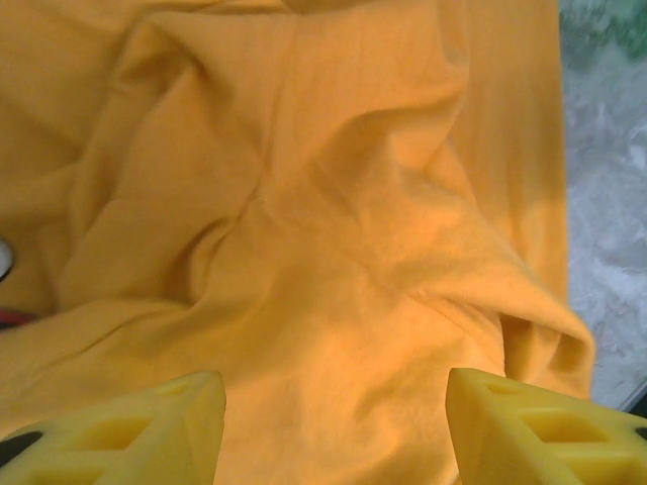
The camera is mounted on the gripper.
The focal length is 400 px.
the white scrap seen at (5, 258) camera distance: 5.0 in.
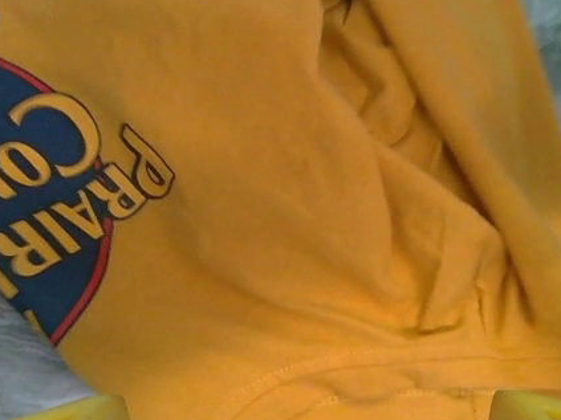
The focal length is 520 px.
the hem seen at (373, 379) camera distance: 8.9 in.
